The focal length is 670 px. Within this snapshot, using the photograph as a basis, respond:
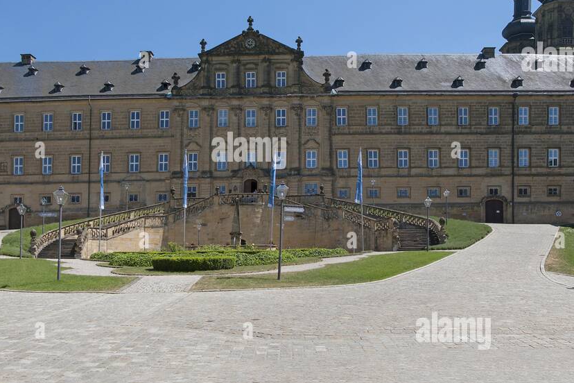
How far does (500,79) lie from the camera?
6500 centimetres

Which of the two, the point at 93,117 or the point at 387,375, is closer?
the point at 387,375

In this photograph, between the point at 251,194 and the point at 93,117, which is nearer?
the point at 251,194

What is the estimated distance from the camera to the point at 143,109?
6238 centimetres

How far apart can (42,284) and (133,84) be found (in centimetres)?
4060

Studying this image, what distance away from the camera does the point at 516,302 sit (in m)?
21.1

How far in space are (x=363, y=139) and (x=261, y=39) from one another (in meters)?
13.2

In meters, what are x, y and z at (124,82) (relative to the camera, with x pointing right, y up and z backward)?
(-15.76, 10.53, -64.40)

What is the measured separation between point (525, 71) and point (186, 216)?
36.7 metres

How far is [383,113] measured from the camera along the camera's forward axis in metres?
62.5

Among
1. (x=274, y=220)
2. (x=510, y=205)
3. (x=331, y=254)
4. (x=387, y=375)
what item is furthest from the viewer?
(x=510, y=205)

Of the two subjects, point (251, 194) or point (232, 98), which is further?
point (232, 98)

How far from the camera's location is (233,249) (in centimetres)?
4245

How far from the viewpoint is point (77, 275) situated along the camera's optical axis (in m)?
29.4

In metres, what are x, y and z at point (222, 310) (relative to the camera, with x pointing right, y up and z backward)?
(-1.90, -3.47, -19.62)

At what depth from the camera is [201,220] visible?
170 ft

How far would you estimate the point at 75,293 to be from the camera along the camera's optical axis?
962 inches

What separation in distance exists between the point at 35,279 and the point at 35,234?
13.5 m

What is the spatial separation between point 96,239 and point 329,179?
23.3 metres

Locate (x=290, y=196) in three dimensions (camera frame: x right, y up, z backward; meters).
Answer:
(0.30, -0.36, -54.71)

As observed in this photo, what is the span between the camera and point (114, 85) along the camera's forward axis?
210ft

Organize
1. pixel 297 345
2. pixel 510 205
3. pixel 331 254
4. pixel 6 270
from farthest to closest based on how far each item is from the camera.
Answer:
pixel 510 205 > pixel 331 254 > pixel 6 270 > pixel 297 345

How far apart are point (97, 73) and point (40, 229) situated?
75.0ft
